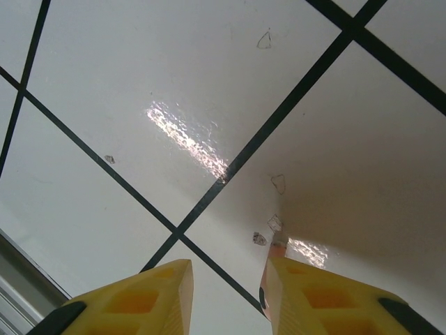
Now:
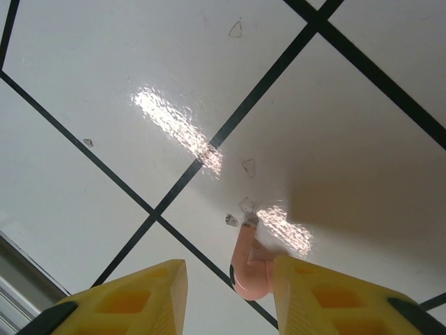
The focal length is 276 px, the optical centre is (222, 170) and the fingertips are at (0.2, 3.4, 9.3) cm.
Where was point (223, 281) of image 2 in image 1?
[251, 304]
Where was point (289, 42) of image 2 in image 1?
[322, 51]
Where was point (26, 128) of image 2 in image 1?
[47, 145]
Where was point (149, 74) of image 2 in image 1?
[172, 89]
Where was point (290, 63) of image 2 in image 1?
[323, 74]
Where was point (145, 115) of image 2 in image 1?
[168, 130]
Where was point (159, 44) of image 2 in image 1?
[183, 58]
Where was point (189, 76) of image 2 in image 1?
[214, 90]
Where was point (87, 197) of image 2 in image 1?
[107, 214]
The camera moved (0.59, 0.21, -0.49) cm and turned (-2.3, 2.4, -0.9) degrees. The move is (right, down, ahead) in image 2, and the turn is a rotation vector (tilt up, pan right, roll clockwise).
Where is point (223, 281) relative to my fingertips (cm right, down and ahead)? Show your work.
Match in image 1: (251, 304)
Lens distortion: small
With the camera's turn undone = (251, 304) rotated by (2.3, -2.4, 0.9) degrees = (237, 290)
Disparity in x = 237 - 223 = 14 px
Pixels from centre = 237 - 222 = 15 px
Depth = (focal length * move right - pixels from centre * move ahead) / disparity = (276 * 0.59 - 15 * (-0.49)) / 14 = (162.84 - (-7.35)) / 14 = 170.19 / 14 = 12.2 cm
Right of the camera = (x - centre x) * depth / focal length = (223 - 222) * 12.2 / 276 = 0.0 cm
Down from the camera = (y - centre y) * depth / focal length = (281 - 170) * 12.2 / 276 = 4.9 cm
Offset = (right, down, depth) - fingertips = (0.0, 4.9, 12.2) - (0.2, 3.4, 9.3) = (-0.2, 1.5, 2.9) cm
Between the fingers? no
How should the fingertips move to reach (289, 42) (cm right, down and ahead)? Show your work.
Match in image 1: (322, 51)
Lens distortion: small
With the camera's turn undone = (322, 51) rotated by (2.3, -2.4, 0.9) degrees = (313, 41)
Disparity in x = 313 - 289 = 24 px
Pixels from centre = 313 - 222 = 91 px
Depth = (focal length * move right - pixels from centre * move ahead) / disparity = (276 * 0.59 - 91 * (-0.49)) / 24 = (162.84 - (-44.59)) / 24 = 207.43 / 24 = 8.6 cm
Right of the camera = (x - centre x) * depth / focal length = (289 - 222) * 8.6 / 276 = 2.1 cm
Down from the camera = (y - centre y) * depth / focal length = (42 - 170) * 8.6 / 276 = -4.0 cm
Offset = (right, down, depth) - fingertips = (2.1, -4.0, 8.6) - (0.2, 3.4, 9.3) = (1.9, -7.4, -0.7) cm
Between the fingers? no
